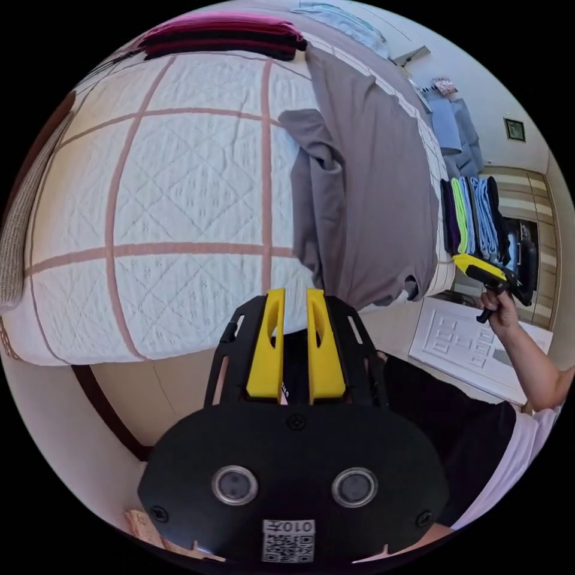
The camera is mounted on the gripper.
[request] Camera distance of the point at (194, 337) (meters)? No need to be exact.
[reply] 0.20 m
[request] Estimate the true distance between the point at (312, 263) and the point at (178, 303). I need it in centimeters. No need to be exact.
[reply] 18 cm
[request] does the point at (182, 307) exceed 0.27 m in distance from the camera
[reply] nope
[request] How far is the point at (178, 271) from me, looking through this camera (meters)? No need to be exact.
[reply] 0.16 m
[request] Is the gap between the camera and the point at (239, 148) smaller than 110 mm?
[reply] nope
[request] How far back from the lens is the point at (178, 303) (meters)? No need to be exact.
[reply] 0.17 m
